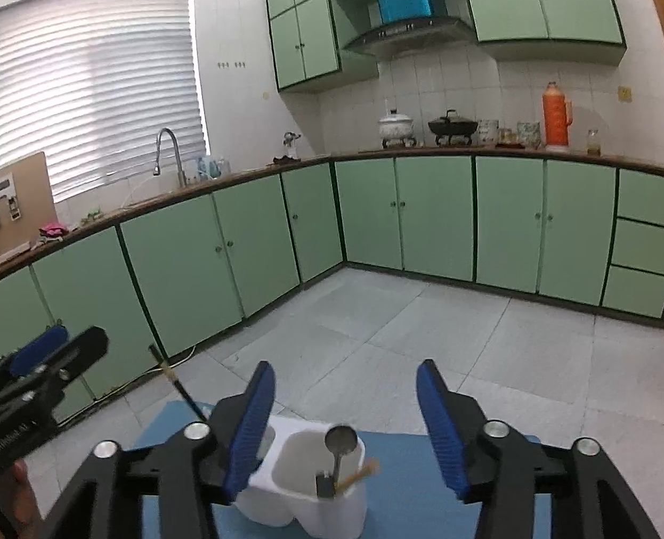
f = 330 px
the spot at pixel column 331, row 19 z distance from camera: 1.72 metres
straight-line distance the spoon near column 340, row 445 to the spot at pixel column 301, row 434: 0.04 metres
depth of the spoon near column 340, row 445: 0.25 metres
d_depth(the spot at pixel column 210, row 46, the spot at pixel column 107, row 372): 0.59 metres
depth order the spot at pixel column 301, row 434 vs the spot at pixel column 393, row 158 - farther: the spot at pixel column 393, row 158
